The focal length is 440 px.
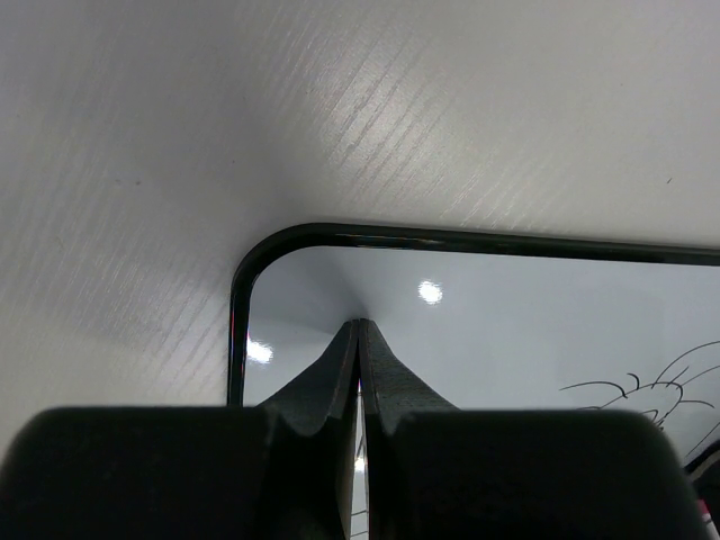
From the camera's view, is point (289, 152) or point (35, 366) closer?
point (289, 152)

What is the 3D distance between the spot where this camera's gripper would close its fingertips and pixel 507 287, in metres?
0.057

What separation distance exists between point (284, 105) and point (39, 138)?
0.183 ft

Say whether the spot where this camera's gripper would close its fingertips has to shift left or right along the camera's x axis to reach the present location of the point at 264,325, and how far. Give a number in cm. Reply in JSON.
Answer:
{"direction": "left", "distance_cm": 3.1}

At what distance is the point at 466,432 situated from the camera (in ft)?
0.104

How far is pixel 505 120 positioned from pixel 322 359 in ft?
0.268

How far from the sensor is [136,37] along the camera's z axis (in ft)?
0.301

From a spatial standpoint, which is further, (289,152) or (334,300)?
(334,300)

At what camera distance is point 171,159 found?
0.356 feet

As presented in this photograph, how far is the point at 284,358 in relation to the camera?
0.157 metres

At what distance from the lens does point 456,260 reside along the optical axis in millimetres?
148

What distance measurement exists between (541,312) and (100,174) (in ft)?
0.508

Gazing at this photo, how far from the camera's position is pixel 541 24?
10.8 cm

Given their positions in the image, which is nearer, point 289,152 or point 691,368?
point 289,152

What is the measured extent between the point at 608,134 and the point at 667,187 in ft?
0.121

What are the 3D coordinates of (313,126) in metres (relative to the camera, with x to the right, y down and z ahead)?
(-0.013, -0.038, 0.111)

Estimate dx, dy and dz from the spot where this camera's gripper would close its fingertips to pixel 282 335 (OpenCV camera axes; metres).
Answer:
(-0.026, 0.003, 0.001)

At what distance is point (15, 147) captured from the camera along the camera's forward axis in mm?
99

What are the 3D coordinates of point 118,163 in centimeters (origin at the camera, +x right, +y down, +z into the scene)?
(-5.9, -2.8, 10.6)

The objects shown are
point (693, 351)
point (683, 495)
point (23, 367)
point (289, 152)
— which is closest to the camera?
point (683, 495)

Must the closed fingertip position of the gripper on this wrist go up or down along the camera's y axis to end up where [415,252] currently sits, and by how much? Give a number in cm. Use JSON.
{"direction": "up", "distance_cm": 2.5}

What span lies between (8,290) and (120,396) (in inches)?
2.00

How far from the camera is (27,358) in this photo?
133 mm

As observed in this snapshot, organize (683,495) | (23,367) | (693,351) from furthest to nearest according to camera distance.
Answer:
(693,351), (23,367), (683,495)

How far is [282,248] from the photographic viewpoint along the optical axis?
0.427ft

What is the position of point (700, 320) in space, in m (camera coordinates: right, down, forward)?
(0.156, 0.020, 0.201)

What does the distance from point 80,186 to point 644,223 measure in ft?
0.582
